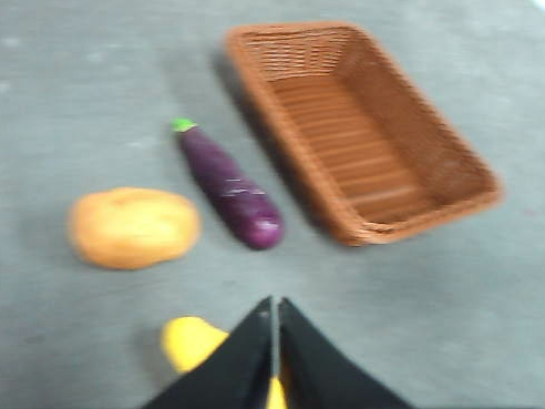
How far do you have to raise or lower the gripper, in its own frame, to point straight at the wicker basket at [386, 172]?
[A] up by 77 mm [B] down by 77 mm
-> B
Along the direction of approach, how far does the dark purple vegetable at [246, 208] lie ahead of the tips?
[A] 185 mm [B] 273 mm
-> B
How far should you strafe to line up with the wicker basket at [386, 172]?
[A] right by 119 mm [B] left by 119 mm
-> A
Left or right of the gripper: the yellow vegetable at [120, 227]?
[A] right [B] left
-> B
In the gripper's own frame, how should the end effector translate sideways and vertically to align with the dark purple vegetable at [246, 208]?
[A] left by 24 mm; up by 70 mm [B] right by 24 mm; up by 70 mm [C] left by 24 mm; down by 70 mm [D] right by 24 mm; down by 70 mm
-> C
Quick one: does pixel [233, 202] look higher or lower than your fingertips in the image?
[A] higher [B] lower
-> A
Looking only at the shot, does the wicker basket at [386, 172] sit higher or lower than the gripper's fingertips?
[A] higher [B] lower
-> A
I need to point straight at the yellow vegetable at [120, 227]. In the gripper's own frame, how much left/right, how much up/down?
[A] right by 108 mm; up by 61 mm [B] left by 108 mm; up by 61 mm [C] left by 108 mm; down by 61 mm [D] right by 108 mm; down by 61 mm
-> C
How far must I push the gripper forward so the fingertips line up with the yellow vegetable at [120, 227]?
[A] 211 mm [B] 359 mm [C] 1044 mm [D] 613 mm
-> A
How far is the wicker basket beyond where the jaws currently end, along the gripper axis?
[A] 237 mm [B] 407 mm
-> B
